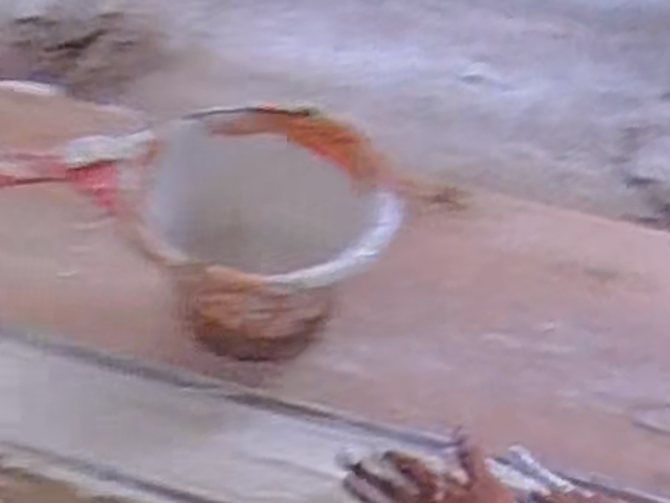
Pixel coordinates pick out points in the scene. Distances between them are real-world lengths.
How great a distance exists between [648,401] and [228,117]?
0.507 metres

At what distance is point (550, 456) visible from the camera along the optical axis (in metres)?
0.850

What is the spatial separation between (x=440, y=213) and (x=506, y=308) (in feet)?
0.480

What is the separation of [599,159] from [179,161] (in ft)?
6.549

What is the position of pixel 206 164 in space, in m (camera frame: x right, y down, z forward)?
(-0.130, -0.087, 0.933)

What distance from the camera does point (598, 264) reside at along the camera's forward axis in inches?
42.01

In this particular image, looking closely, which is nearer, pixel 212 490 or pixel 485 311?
pixel 212 490

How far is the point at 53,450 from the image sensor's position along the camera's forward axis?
2.505ft

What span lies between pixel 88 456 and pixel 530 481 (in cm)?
36.1

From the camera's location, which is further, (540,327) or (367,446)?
(540,327)

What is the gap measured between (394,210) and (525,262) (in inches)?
11.05

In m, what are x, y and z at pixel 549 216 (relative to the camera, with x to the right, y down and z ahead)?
(0.267, -0.043, 1.141)

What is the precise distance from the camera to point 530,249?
3.523 feet

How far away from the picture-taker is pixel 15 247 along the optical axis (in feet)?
3.192

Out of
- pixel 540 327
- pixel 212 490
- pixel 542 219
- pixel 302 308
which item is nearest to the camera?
pixel 212 490

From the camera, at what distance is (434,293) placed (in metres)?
1.008

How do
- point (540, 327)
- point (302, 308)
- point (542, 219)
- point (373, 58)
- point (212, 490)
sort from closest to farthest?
1. point (212, 490)
2. point (302, 308)
3. point (540, 327)
4. point (542, 219)
5. point (373, 58)

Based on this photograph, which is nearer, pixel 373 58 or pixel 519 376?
pixel 519 376

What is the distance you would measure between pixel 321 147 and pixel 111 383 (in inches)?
13.35

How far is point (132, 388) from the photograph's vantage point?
818mm

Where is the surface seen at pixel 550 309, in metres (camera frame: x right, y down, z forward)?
(0.237, 0.064, 1.005)

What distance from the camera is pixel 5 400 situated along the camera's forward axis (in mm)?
789

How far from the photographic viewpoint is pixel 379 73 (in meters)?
2.840
